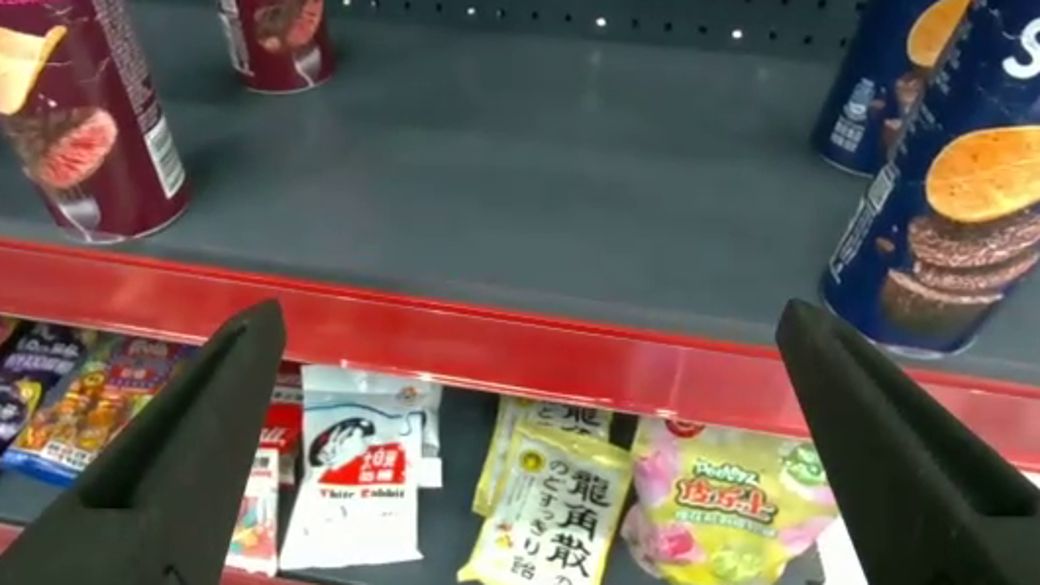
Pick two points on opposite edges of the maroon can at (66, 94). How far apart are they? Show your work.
Actual span ≈ 6.3 cm
Edge pixels: (2, 129), (142, 54)
Apparent span = √((142 − 2)² + (129 − 54)²) = 159 px
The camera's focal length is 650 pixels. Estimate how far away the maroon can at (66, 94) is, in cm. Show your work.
Depth = focal length × actual span / apparent span = 650 × 6.3 / 159 = 25.8 cm
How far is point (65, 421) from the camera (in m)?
0.718
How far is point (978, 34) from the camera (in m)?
0.202
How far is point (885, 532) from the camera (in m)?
0.092
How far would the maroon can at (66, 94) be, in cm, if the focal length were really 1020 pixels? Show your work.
Depth = focal length × actual span / apparent span = 1020 × 6.3 / 159 = 40.4 cm
